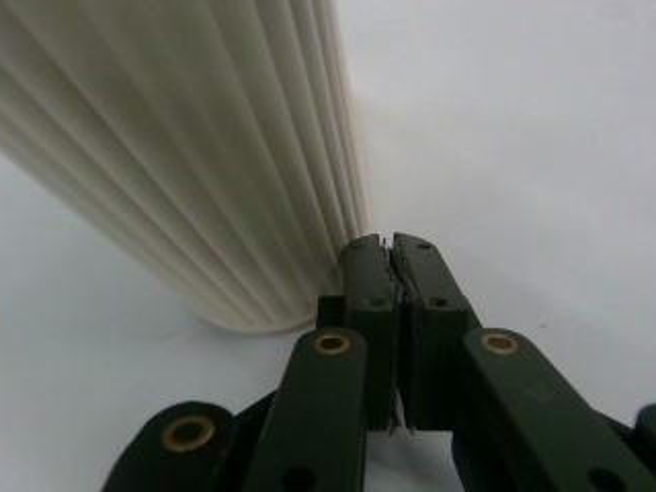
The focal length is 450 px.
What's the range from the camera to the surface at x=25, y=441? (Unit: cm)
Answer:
It's 11.2 cm away.
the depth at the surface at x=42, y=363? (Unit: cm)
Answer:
12.2 cm from the camera.
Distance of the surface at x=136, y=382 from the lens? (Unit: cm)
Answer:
11.5 cm or so.
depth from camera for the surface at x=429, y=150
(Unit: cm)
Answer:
The camera is 13.4 cm from the surface at x=429, y=150.
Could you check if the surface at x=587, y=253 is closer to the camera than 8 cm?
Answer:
Nope.
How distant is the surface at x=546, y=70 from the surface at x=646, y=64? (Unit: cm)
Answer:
It's about 3.1 cm.
